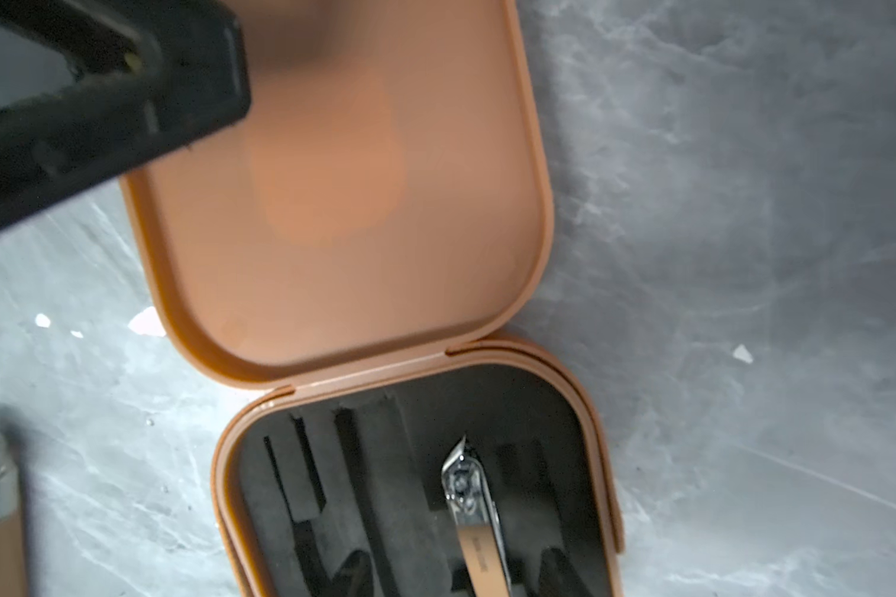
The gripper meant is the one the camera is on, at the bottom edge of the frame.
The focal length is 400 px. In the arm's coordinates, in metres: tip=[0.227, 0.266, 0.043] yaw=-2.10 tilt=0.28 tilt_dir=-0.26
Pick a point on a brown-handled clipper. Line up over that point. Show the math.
Brown-handled clipper: pixel (463, 474)
Going straight down, the gripper lands at: (443, 530)
Gap right in the picture: about 0.005 m
Gap up in the picture: about 0.017 m
Picture right, in the arm's axes = (cos(yaw), sin(yaw)) = (cos(-2.10), sin(-2.10)) = (-0.505, -0.863)
Picture up, in the arm's axes = (-sin(yaw), cos(yaw)) = (0.863, -0.505)
Move = gap right * picture right + gap up * picture up = 0.005 * (-0.505, -0.863) + 0.017 * (0.863, -0.505) = (0.012, -0.013) m
Target = tip + move = (0.227, 0.266) + (0.012, -0.013) = (0.239, 0.253) m
Length of the move = sqrt(0.012^2 + (-0.013)^2) = 0.018 m
Lined up before the move (within 0.02 m)? 0.018 < 0.02, so yes
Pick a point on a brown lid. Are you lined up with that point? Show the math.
Brown lid: pixel (345, 232)
Going straight down, the gripper lands at: (443, 530)
Gap right in the picture: about -0.026 m
Gap up in the picture: about 0.075 m
Picture right, in the arm's axes = (cos(yaw), sin(yaw)) = (cos(-2.10), sin(-2.10)) = (-0.505, -0.863)
Picture up, in the arm's axes = (-sin(yaw), cos(yaw)) = (0.863, -0.505)
Move = gap right * picture right + gap up * picture up = -0.026 * (-0.505, -0.863) + 0.075 * (0.863, -0.505) = (0.078, -0.015) m
Target = tip + move = (0.227, 0.266) + (0.078, -0.015) = (0.305, 0.251) m
Length of the move = sqrt(0.078^2 + (-0.015)^2) = 0.079 m
Lined up (within 0.02 m)? 0.079 >= 0.02, so no
